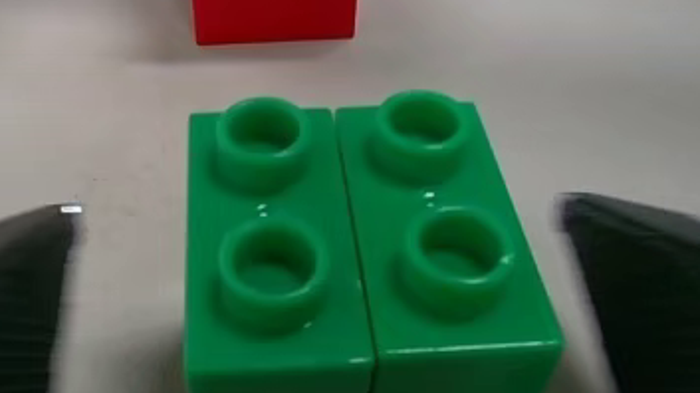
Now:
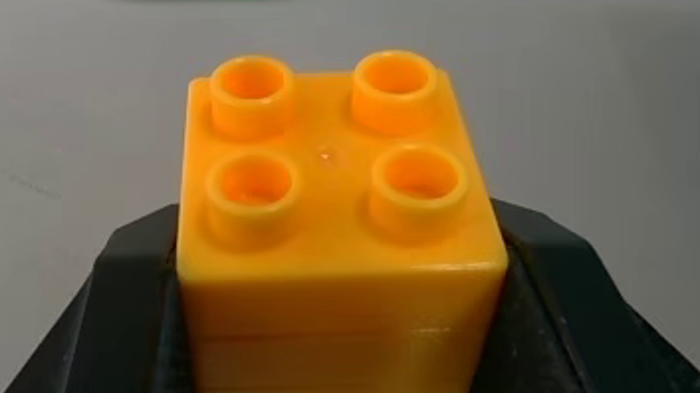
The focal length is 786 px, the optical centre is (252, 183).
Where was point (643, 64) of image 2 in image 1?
out of view
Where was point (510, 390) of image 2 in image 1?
on the gripper
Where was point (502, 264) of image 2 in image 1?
on the gripper
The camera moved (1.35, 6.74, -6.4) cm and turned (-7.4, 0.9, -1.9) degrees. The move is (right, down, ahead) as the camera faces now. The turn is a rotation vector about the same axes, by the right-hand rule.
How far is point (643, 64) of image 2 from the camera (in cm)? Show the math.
Match in image 1: out of view, so can't triangulate
Estimated depth ~ 14.6 cm
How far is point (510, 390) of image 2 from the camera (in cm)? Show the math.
Match in image 1: it moves with the camera, so can't triangulate
Estimated depth ~ 7.7 cm
